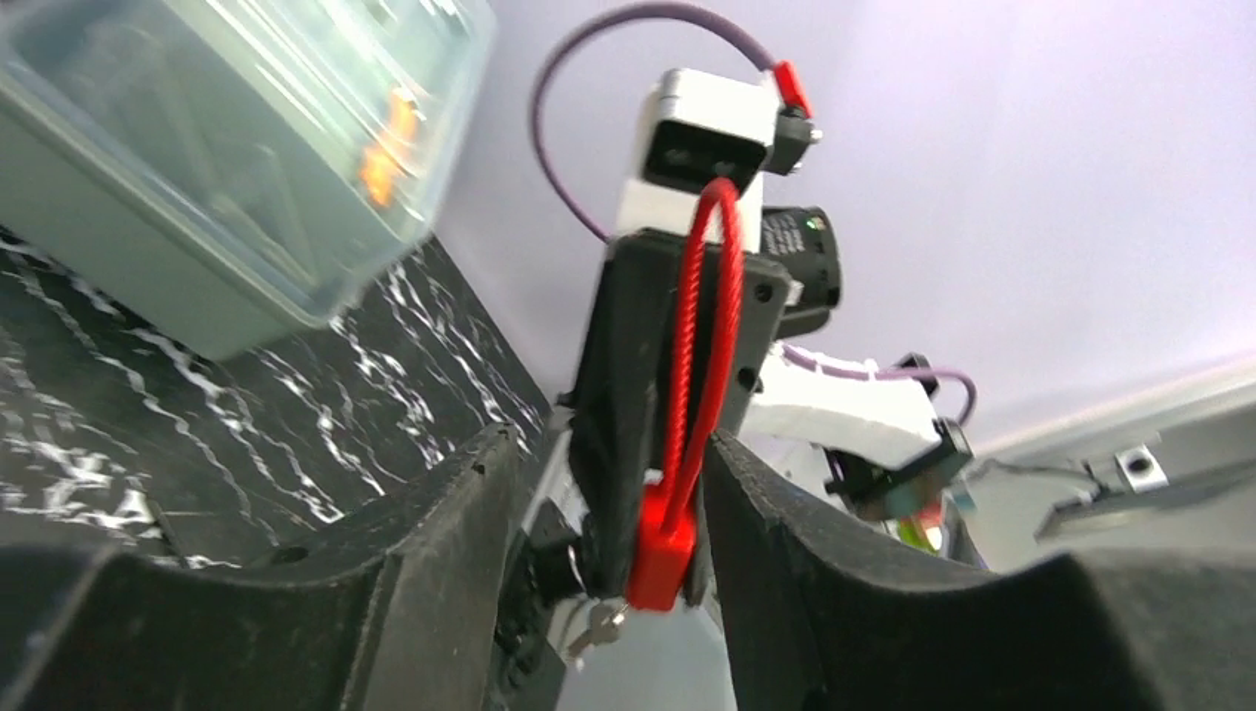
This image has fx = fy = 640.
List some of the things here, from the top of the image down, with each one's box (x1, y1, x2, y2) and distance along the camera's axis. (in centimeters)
- clear plastic bin: [0, 0, 493, 358]; 34.7 cm
- orange object: [358, 87, 419, 207]; 37.0 cm
- orange object: [625, 178, 745, 612]; 20.6 cm

